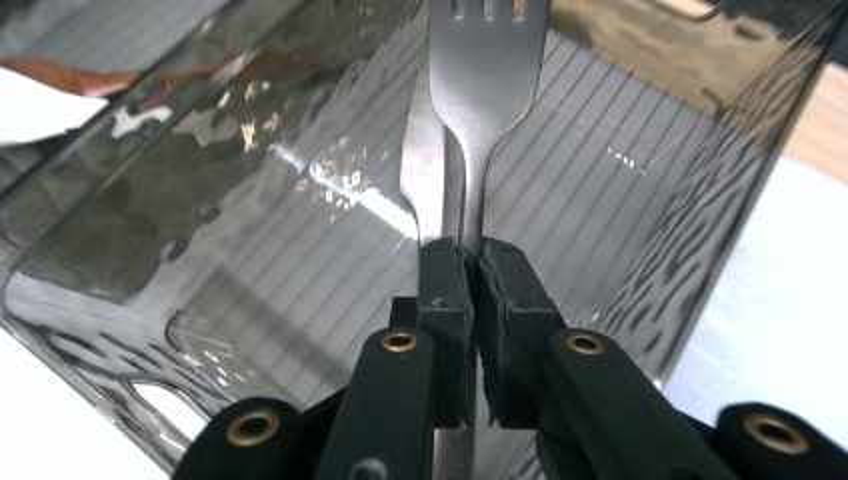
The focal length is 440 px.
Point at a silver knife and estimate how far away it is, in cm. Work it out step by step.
Location: (423, 155)
Edges: (403, 151), (445, 151)
Apparent size = 445 − 403 = 42 px
True size ≈ 2.0 cm
Depth = focal length × true size ÷ apparent size = 440 × 2.0 ÷ 42 = 21.0 cm
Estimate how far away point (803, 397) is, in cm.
17.5
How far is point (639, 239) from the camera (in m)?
0.198
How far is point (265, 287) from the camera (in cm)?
18.9
